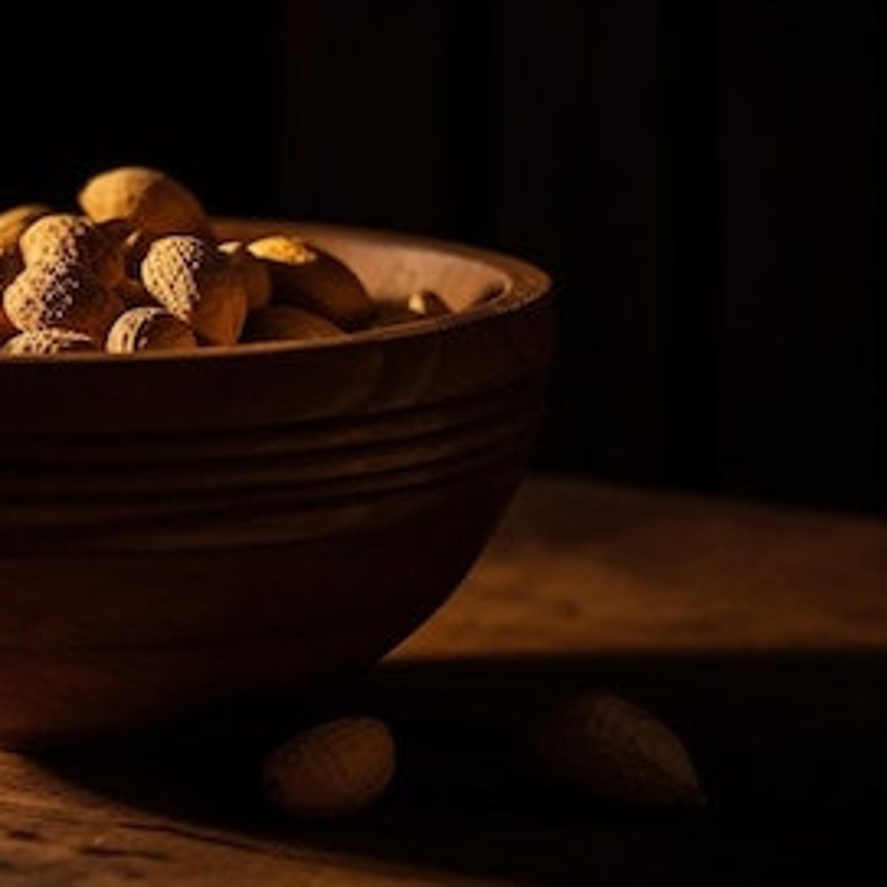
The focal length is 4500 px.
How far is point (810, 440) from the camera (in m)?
1.06
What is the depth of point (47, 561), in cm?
74.7
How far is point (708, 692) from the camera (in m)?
0.84
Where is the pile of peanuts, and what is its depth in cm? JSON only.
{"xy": [57, 286], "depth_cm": 78.0}
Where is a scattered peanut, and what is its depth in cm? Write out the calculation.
Pixel: (613, 751)
Opposite edges: (535, 721), (702, 790)
Size in the image = sqrt((702 - 535)^2 + (790 - 721)^2) = 181 px
Real size ≈ 3.1 cm
Depth = focal length * real size / size in the image = 4500 * 3.1 / 181 = 77.1 cm
